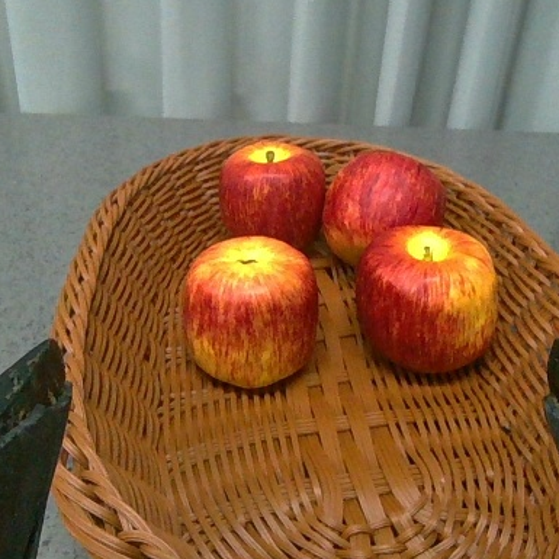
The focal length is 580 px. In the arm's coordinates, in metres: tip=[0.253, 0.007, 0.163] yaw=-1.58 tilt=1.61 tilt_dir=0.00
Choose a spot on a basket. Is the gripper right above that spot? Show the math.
Basket: at (92, 307)
Where the gripper would land: below the picture
Gap right in the picture ≈ -0.074 m
Gap up in the picture ≈ 0.131 m
Picture right, in the arm's axes = (cos(yaw), sin(yaw)) = (cos(-1.58), sin(-1.58)) = (-0.009, -1.000)
Picture up, in the arm's axes = (-sin(yaw), cos(yaw)) = (1.000, -0.009)
Move = gap right × picture right + gap up × picture up = -0.074 × (-0.009, -1.000) + 0.131 × (1.000, -0.009) = (0.132, 0.073) m
New position = tip + move = (0.253, 0.007) + (0.132, 0.073) = (0.385, 0.080) m
Length of the move = √(0.132² + 0.073²) = 0.151 m
Lined up (within 0.02 m)? 0.151 ≥ 0.02, so no
